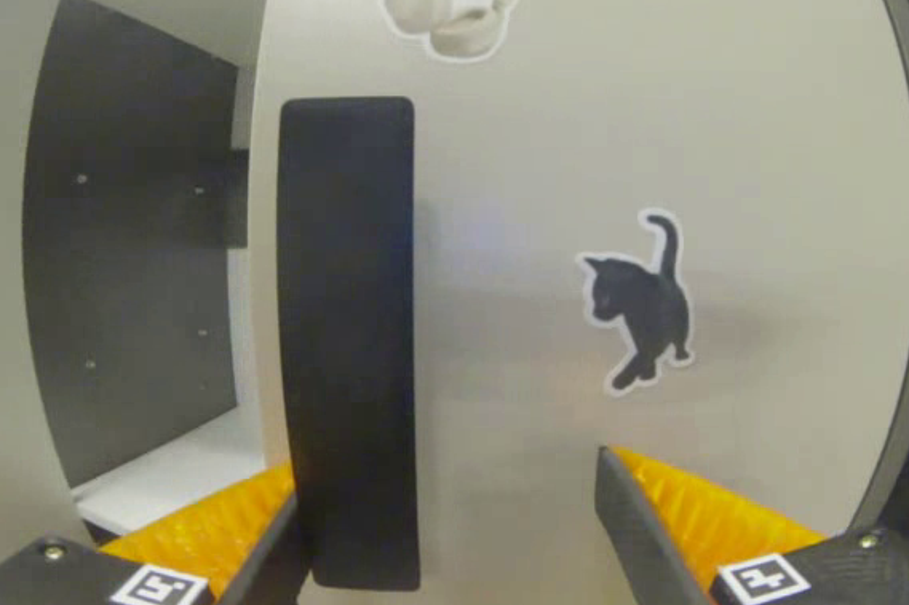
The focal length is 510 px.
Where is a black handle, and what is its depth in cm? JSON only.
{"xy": [344, 134], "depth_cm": 11.0}
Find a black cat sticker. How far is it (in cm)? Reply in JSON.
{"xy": [635, 294], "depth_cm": 14.5}
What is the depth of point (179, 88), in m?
0.41
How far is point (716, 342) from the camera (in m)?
0.14
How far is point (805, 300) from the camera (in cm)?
14.5
